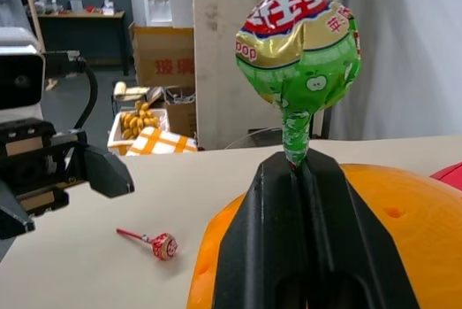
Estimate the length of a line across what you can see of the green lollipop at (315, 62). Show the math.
True size: about 2.8 cm
Edge pixels: (258, 93), (358, 40)
Size in pixels = sqrt((358 - 258)^2 + (93 - 40)^2) = 113 px
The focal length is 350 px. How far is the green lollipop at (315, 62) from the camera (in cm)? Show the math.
Distance from the camera = focal length * true size / size in pixels = 350 * 2.8 / 113 = 8.7 cm
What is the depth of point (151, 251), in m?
0.40
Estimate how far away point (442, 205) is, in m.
0.12
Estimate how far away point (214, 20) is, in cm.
91.9
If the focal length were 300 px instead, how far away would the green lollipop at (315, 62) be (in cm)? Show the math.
Distance from the camera = focal length * true size / size in pixels = 300 * 2.8 / 113 = 7.4 cm
